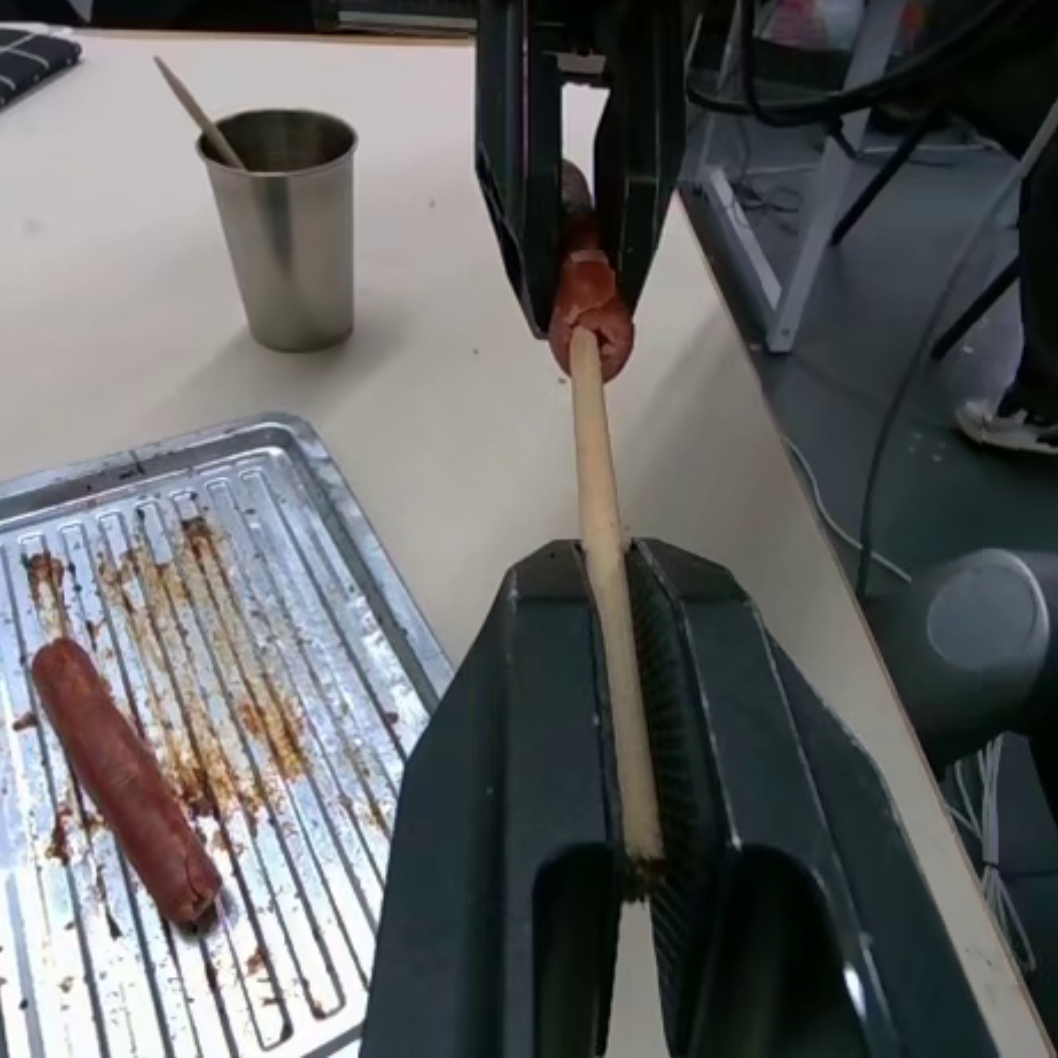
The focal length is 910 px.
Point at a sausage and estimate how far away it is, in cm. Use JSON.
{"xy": [111, 758], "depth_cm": 24.0}
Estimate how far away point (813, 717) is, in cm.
6.8
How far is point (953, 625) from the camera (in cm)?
47.4
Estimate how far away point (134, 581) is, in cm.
30.2
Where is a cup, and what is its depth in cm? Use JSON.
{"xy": [283, 207], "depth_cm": 36.8}
